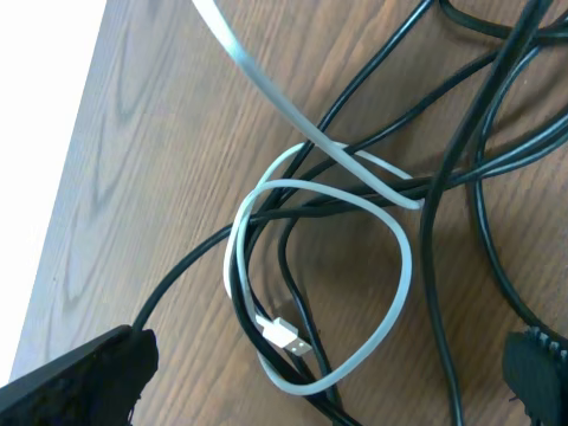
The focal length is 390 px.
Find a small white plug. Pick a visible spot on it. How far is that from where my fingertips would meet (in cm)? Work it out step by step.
Where the fingertips would meet: pixel (328, 349), depth ≈ 9.5 cm
Small white plug: pixel (281, 333), depth ≈ 20.3 cm
Ahead = object depth − fingertip depth = 20.3 − 9.5 = 10.8 cm
Right of the fingertips ≈ -2.6 cm
Down from the fingertips ≈ 2.9 cm
Distance = √(ahead² + right² + down²) = √(10.8² + (-2.6)² + 2.9²) = 11.5 cm
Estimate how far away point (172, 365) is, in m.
0.284
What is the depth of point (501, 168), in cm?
15.9
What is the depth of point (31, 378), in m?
0.066
